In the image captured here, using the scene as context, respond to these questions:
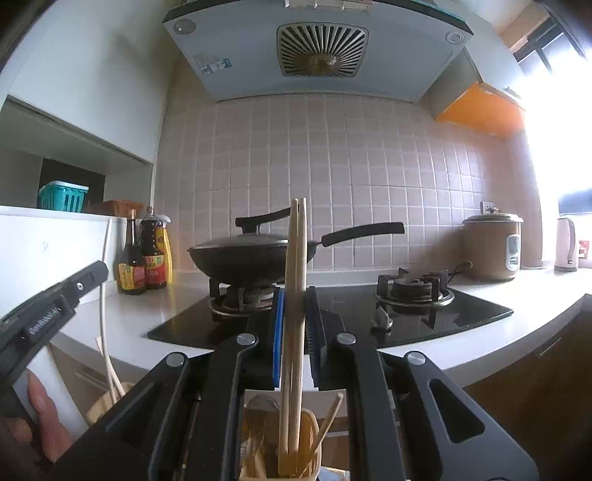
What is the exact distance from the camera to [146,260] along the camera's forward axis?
63.8 centimetres

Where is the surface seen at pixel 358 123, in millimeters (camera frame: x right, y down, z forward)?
(250, -464, 795)

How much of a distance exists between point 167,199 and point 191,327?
0.64 meters

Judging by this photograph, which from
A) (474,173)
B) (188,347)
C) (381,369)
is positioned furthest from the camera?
(474,173)

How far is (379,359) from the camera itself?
67 millimetres

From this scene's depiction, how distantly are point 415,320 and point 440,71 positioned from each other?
843 mm

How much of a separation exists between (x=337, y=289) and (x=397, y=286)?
201 millimetres

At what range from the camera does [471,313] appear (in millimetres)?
349

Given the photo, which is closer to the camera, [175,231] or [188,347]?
[188,347]

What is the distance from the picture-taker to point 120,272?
56.4cm

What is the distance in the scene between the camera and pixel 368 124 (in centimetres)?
79.4

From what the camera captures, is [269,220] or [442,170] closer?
[269,220]

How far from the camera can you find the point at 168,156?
0.82m

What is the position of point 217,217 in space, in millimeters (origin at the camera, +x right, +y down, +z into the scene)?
(-289, -88, 816)

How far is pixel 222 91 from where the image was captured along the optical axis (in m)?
0.73

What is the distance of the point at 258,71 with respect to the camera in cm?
67.0

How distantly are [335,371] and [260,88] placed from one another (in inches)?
38.44

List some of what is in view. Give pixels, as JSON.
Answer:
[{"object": "tan cylindrical utensil holder", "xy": [304, 456]}]
